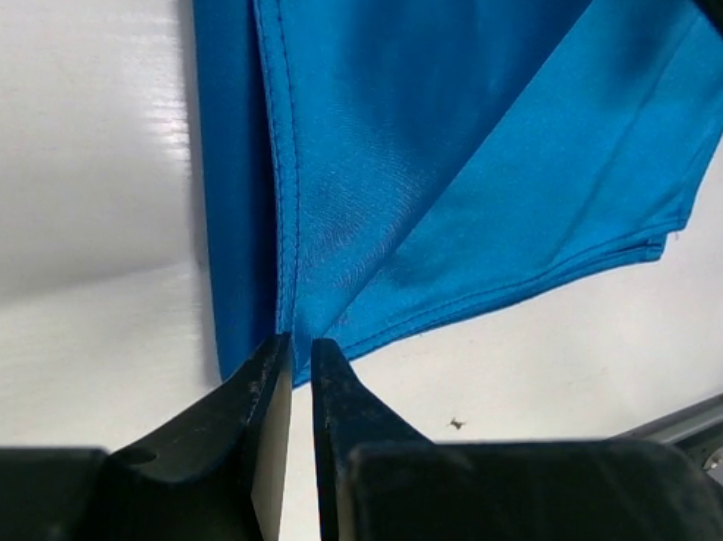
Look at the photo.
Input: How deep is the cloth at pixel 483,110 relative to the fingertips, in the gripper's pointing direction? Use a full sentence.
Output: For the fingertips to be even with the cloth at pixel 483,110, the arm must advance 3.2in.
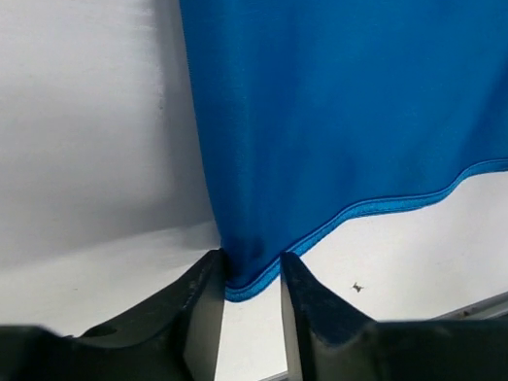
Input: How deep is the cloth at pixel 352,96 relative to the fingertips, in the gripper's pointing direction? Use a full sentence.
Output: For the fingertips to be even with the cloth at pixel 352,96, the arm must advance 2.5in.
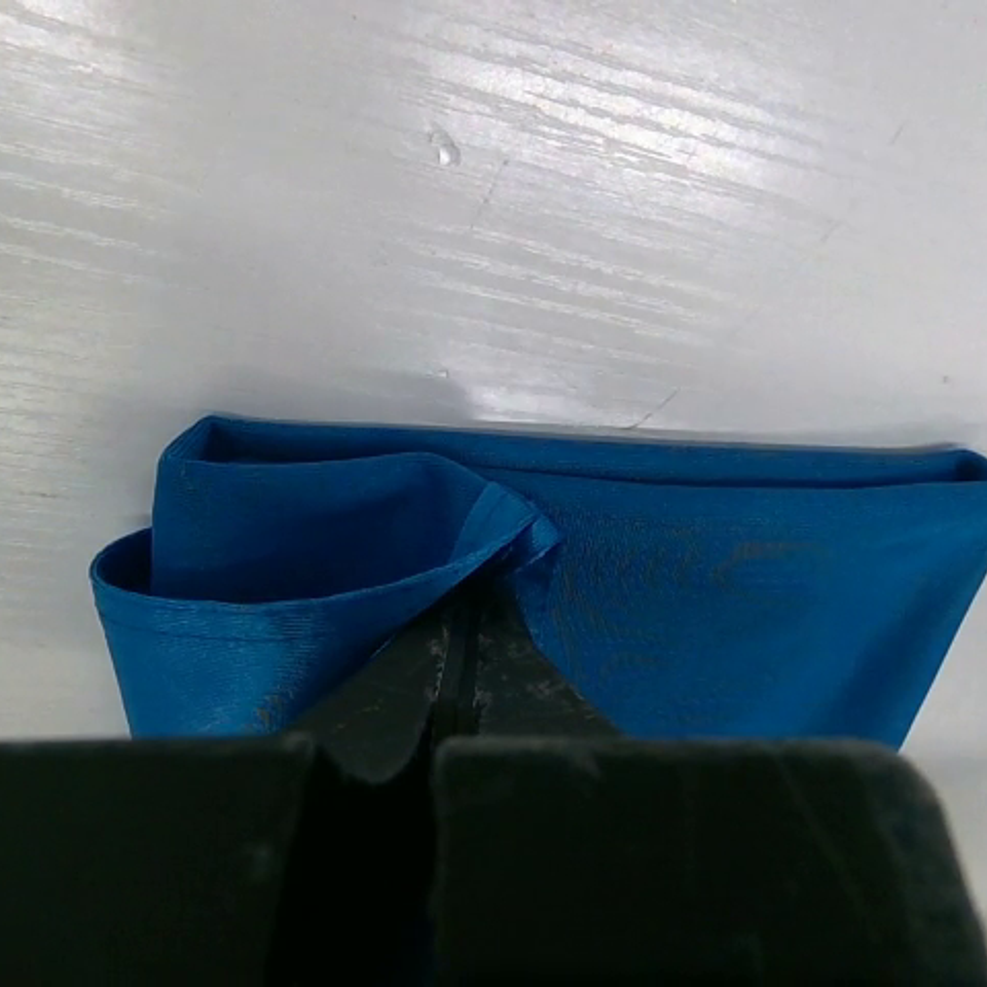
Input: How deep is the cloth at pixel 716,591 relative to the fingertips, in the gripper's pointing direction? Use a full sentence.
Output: For the fingertips to be even with the cloth at pixel 716,591, the arm must advance 0.4in.
